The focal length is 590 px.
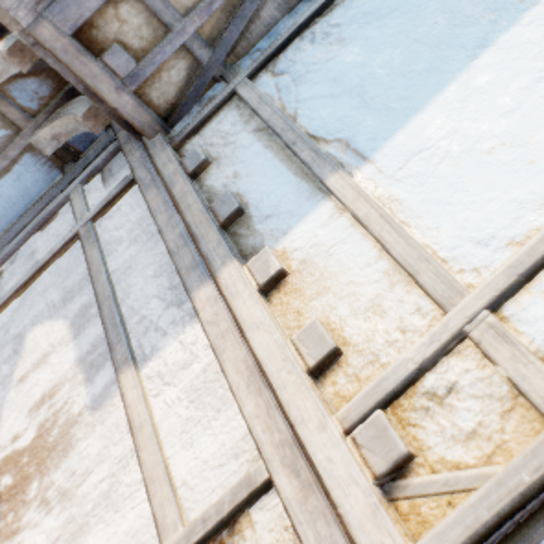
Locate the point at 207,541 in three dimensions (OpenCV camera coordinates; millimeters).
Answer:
(-203, 840, 1999)

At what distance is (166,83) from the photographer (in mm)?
3284

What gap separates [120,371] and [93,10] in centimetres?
180

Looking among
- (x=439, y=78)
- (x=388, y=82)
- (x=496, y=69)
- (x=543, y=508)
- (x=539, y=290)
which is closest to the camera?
(x=543, y=508)

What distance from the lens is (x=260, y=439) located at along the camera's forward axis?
2007 millimetres

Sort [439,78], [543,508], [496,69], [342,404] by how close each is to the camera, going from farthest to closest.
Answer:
1. [439,78]
2. [496,69]
3. [342,404]
4. [543,508]

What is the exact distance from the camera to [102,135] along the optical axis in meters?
3.92

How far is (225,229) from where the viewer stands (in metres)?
2.69

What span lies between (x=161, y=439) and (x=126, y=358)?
1.45 ft

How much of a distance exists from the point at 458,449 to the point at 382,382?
29 centimetres

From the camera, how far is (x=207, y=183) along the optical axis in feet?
9.68

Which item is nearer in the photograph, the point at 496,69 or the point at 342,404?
the point at 342,404

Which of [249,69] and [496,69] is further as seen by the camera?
[249,69]

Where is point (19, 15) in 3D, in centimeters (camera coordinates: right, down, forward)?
(-128, -130, 287)

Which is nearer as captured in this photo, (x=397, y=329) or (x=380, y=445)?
(x=380, y=445)

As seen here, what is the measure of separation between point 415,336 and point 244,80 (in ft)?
6.16

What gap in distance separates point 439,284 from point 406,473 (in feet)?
1.86

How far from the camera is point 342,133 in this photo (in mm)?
2540

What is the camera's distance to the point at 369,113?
250 centimetres

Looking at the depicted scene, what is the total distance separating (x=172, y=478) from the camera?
221 cm

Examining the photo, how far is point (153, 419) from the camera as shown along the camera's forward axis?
2.40 metres

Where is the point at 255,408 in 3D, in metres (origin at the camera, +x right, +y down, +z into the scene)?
(-0.05, 0.45, 2.08)

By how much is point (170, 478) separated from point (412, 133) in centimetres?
158
